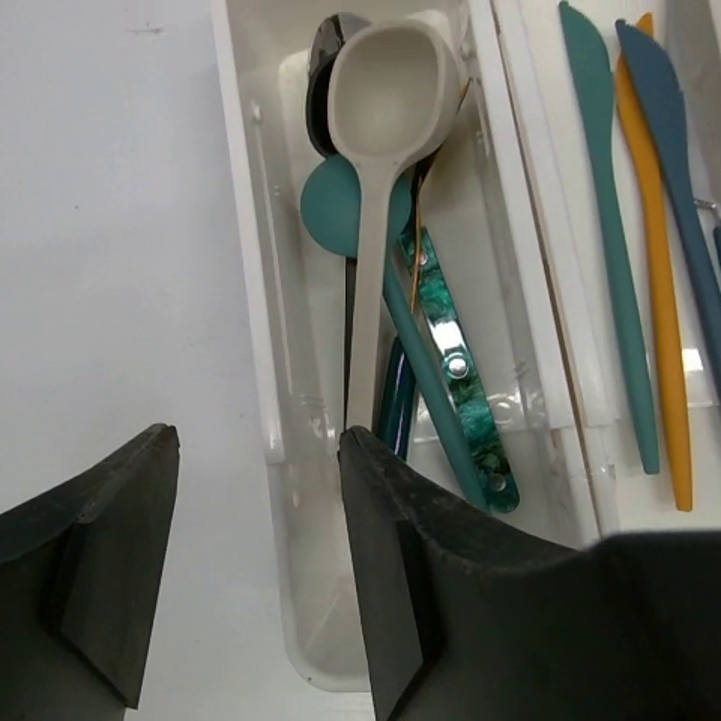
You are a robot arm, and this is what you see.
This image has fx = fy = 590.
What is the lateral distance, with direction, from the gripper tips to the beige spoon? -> Right 0.045 metres
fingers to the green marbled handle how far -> 0.108 metres
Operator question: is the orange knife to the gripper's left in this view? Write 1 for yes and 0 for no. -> 0
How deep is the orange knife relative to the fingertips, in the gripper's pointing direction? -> 0.069 metres
